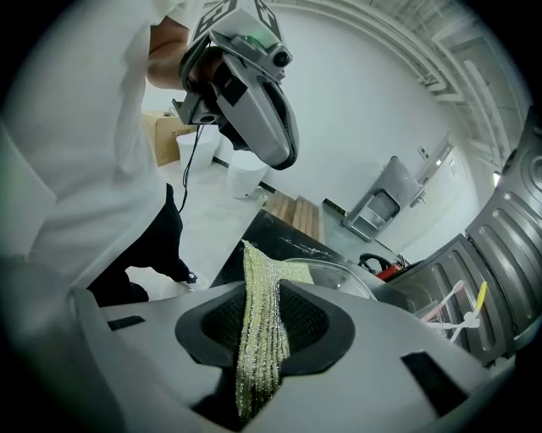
the point at 363,247 depth value: 1.54 metres.
the point at 318,247 z-depth: 0.21 metres.
the point at 268,232 distance from viewpoint: 0.19 metres.
deeper of the point at 273,204 and the point at 187,230: The point at 273,204.
